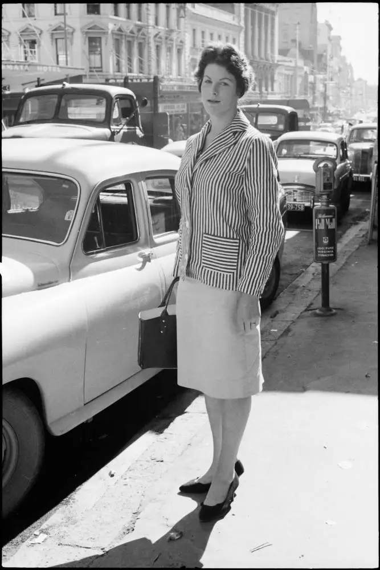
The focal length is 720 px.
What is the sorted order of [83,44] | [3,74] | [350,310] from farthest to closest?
[83,44]
[3,74]
[350,310]

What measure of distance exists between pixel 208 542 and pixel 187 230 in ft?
4.15

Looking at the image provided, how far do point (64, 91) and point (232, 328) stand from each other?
10.5 m

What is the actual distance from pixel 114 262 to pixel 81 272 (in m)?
0.30

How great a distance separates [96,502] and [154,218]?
71.0 inches

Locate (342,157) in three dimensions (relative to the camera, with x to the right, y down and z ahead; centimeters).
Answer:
(295, -247, 1401)

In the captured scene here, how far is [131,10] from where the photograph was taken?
6247cm

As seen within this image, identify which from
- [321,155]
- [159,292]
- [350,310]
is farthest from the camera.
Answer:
[321,155]

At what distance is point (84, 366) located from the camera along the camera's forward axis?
3.51 meters

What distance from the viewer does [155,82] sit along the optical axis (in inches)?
864

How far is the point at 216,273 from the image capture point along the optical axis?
2891mm

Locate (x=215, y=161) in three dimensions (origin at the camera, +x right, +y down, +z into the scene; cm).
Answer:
(10, -49, 288)

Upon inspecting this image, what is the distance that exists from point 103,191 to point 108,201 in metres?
0.07

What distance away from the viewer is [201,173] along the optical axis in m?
2.91

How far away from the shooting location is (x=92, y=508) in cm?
334

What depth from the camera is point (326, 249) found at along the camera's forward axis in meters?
6.36

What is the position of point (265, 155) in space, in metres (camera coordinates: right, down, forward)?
(0.29, -0.50, 2.79)

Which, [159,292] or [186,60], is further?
[186,60]

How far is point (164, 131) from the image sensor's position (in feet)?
70.0

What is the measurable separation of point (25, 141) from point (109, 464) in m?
2.02

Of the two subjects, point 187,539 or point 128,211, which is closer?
point 187,539

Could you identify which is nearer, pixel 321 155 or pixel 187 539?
pixel 187 539

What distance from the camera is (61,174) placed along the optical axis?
3.91 metres
